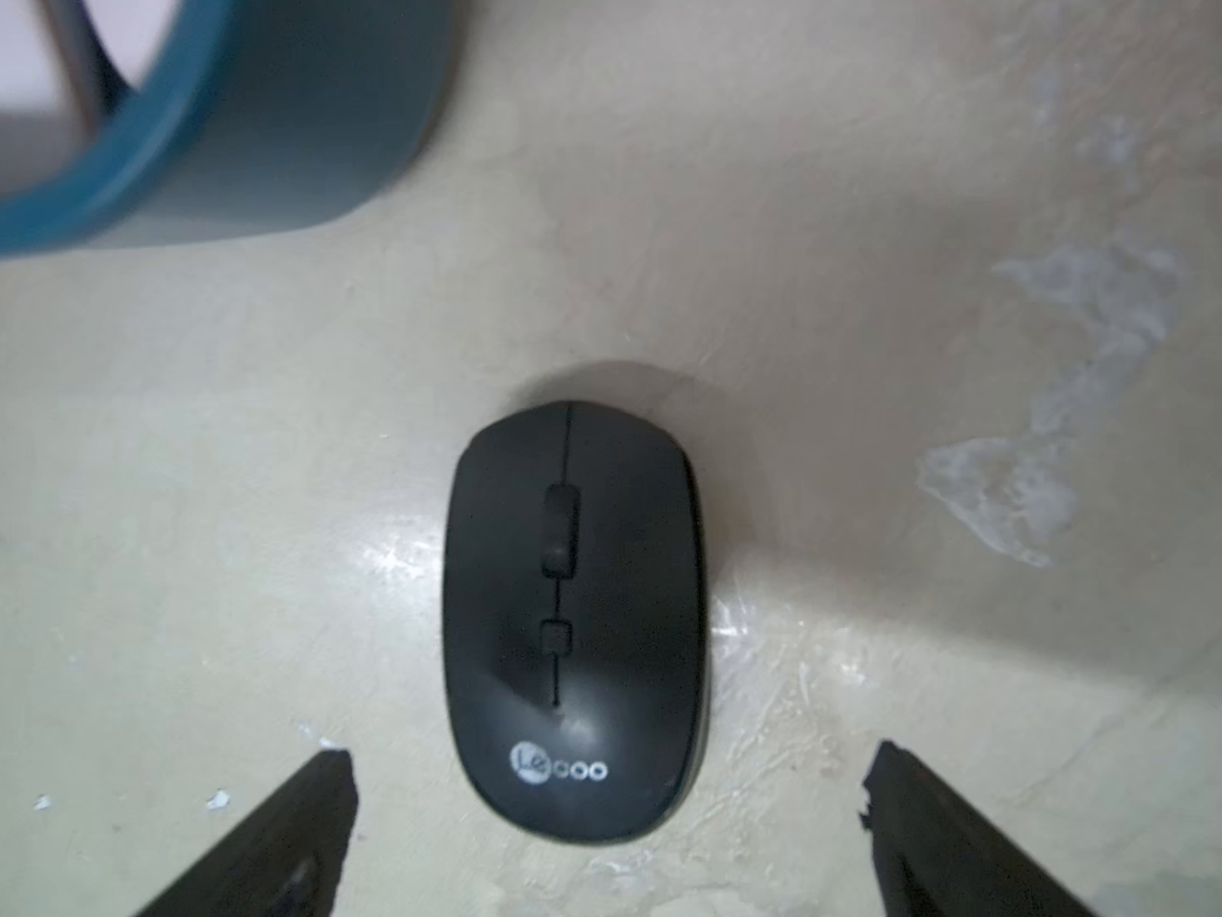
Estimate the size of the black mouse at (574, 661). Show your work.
Physical span ≈ 8.7 cm
Edge pixels: (565, 402), (581, 841)
Span in the image = √((581 − 565)² + (841 − 402)²) = 439 px
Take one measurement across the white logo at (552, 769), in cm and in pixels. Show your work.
Physical span ≈ 1.8 cm
Edge pixels: (509, 757), (594, 781)
Span in the image = √((594 − 509)² + (781 − 757)²) = 88 px
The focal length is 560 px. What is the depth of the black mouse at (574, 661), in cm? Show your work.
Distance = focal length × physical span / span in the image = 560 × 8.7 / 439 = 11.1 cm
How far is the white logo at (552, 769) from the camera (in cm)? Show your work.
Distance = focal length × physical span / span in the image = 560 × 1.8 / 88 = 11.5 cm
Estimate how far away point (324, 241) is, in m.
0.133
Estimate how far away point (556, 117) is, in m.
0.116
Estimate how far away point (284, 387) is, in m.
0.144
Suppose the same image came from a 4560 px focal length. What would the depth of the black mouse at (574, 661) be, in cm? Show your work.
Distance = focal length × physical span / span in the image = 4560 × 8.7 / 439 = 90.4 cm
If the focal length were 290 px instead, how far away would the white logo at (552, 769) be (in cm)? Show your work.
Distance = focal length × physical span / span in the image = 290 × 1.8 / 88 = 5.9 cm
